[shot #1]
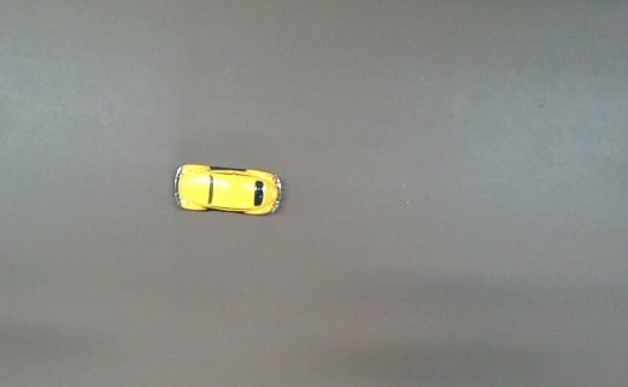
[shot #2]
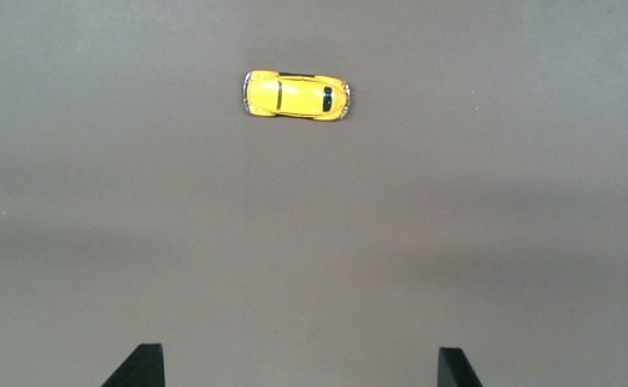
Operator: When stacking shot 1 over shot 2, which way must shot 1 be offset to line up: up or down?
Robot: up
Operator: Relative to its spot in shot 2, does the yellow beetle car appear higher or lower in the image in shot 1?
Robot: lower
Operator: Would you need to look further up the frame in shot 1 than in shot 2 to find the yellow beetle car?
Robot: no
